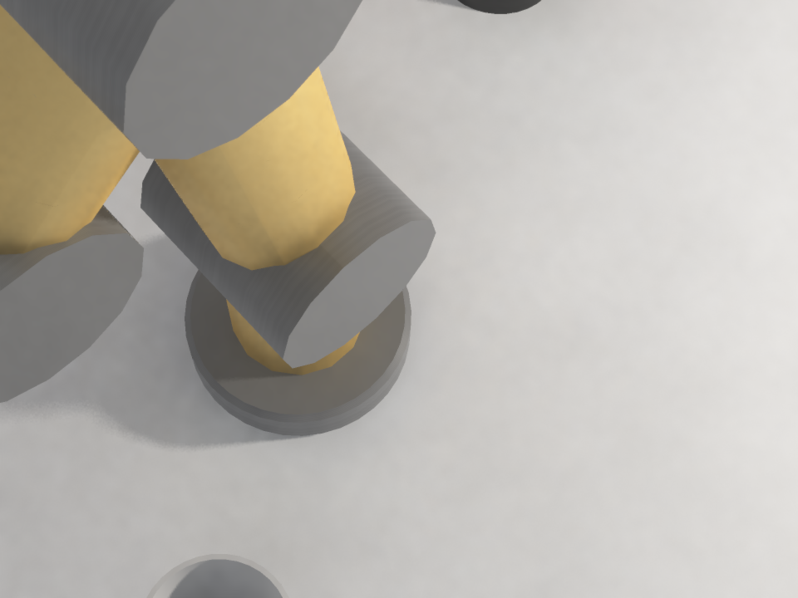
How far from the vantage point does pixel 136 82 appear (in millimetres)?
432

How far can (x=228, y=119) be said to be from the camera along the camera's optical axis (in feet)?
1.618

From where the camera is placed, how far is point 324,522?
0.872m

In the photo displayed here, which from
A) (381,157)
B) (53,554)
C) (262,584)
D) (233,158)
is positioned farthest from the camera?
(381,157)

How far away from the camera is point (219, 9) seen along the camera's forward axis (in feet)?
1.431

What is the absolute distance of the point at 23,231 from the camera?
0.570m

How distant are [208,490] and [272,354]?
0.101 m

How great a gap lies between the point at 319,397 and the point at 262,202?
263 mm

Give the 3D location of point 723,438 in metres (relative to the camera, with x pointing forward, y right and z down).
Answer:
(0.899, 0.205, 0.088)

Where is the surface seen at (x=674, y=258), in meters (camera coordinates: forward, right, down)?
(0.946, 0.183, -0.027)

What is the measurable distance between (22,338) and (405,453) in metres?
0.324

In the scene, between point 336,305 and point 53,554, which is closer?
point 336,305

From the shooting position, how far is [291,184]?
0.621 meters

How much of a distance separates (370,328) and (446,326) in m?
0.063

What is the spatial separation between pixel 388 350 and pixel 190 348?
0.401ft

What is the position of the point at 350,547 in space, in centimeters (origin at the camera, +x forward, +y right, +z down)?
(86.6, -3.0, 15.2)

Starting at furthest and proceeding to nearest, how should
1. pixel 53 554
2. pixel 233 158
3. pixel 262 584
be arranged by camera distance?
pixel 53 554
pixel 262 584
pixel 233 158

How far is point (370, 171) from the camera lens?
2.424 ft

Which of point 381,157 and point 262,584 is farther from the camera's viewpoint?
point 381,157

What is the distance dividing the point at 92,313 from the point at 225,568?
195 millimetres

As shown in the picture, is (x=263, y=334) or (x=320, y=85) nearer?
(x=320, y=85)

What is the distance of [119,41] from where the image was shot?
16.77 inches

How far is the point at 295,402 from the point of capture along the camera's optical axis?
0.864 metres
